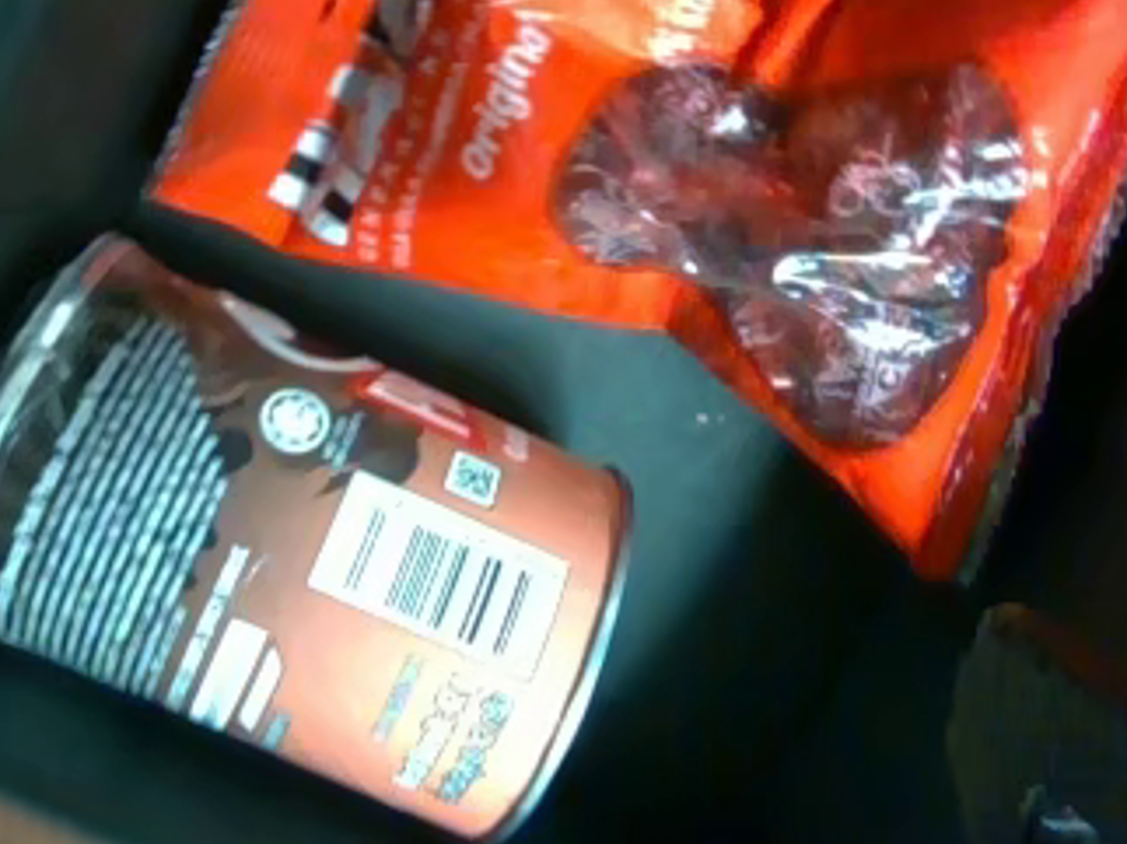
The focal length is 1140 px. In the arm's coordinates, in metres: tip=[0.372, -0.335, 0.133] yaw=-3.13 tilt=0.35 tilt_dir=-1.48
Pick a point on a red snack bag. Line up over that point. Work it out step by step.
Red snack bag: at (575, 99)
Going straight down, the gripper lands at: (433, 405)
Error right in the image ≈ 0.023 m
Error up in the image ≈ 0.050 m
Image right, in the arm's axes = (cos(yaw), sin(yaw)) = (cos(-3.13), sin(-3.13)) = (-1.000, -0.012)
Image up, in the arm's axes = (-sin(yaw), cos(yaw)) = (0.012, -1.000)
Move = error right * image right + error up * image up = 0.023 * (-1.000, -0.012) + 0.050 * (0.012, -1.000) = (-0.022, -0.050) m
Target = tip + move = (0.372, -0.335) + (-0.022, -0.050) = (0.350, -0.385) m
Distance to move = sqrt((-0.022)^2 + (-0.050)^2) = 0.055 m
Already lined up (within 0.02 m)? 0.055 >= 0.02, so no
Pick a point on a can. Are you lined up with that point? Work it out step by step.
Can: at (250, 527)
Going straight down, the gripper lands at: (433, 405)
Error right in the image ≈ -0.027 m
Error up in the image ≈ -0.016 m
Image right, in the arm's axes = (cos(yaw), sin(yaw)) = (cos(-3.13), sin(-3.13)) = (-1.000, -0.012)
Image up, in the arm's axes = (-sin(yaw), cos(yaw)) = (0.012, -1.000)
Move = error right * image right + error up * image up = -0.027 * (-1.000, -0.012) + (-0.016) * (0.012, -1.000) = (0.027, 0.016) m
Target = tip + move = (0.372, -0.335) + (0.027, 0.016) = (0.399, -0.319) m
Distance to move = sqrt(0.027^2 + 0.016^2) = 0.031 m
Lined up (within 0.02 m)? 0.031 >= 0.02, so no
